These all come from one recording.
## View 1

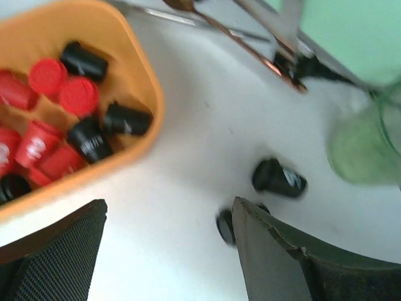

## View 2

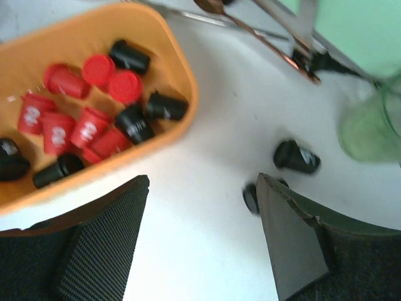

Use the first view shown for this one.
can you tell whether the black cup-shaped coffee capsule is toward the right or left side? left
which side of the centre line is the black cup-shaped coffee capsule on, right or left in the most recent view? left
